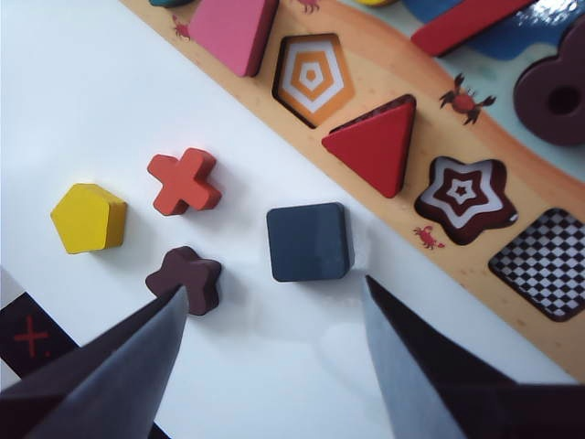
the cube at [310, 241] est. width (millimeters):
35
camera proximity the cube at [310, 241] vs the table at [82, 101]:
cube
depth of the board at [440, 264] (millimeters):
170
